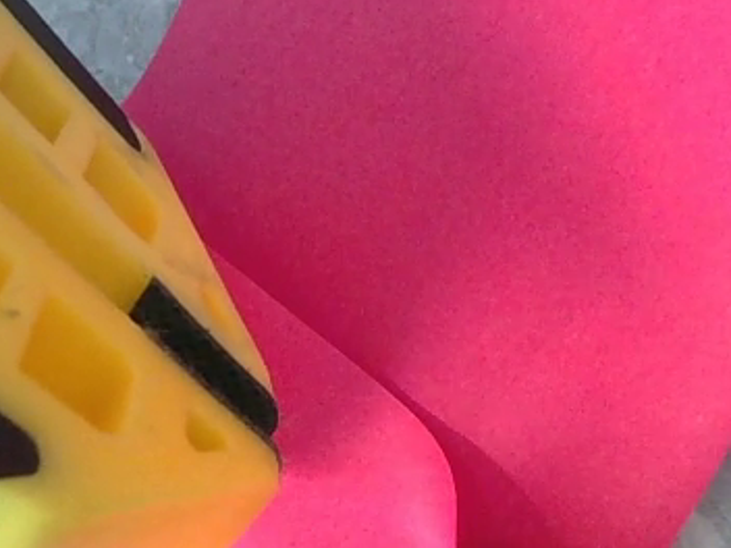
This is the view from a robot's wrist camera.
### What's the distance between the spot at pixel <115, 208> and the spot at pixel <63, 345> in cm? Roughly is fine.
3 centimetres.

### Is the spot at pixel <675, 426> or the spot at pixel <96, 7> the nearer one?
The spot at pixel <675, 426>.

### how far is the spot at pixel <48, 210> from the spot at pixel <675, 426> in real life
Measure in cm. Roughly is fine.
7 centimetres.

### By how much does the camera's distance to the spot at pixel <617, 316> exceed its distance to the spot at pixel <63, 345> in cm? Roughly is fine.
2 centimetres.

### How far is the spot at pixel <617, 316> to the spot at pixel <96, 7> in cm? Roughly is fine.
9 centimetres.

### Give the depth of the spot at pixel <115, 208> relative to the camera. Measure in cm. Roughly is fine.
9 centimetres.

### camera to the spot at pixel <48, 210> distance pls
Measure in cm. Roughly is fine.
7 centimetres.

